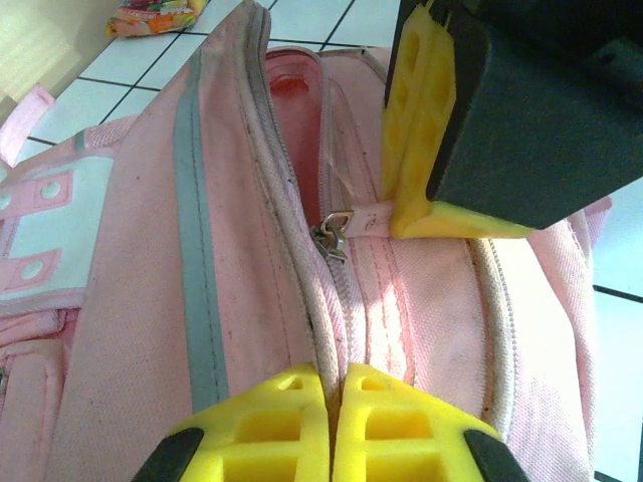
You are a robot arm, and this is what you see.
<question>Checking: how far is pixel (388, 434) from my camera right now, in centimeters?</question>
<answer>Depth: 7.3 cm.</answer>
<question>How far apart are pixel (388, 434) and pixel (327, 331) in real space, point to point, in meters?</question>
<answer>It comes to 0.024 m.</answer>
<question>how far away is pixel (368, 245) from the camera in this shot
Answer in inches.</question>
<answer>Close to 4.7 in.</answer>
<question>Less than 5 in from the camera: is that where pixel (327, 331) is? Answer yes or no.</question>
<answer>yes</answer>
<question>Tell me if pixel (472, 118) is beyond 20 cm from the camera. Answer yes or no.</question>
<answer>no</answer>
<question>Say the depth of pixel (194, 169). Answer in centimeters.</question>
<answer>Depth: 13.9 cm.</answer>
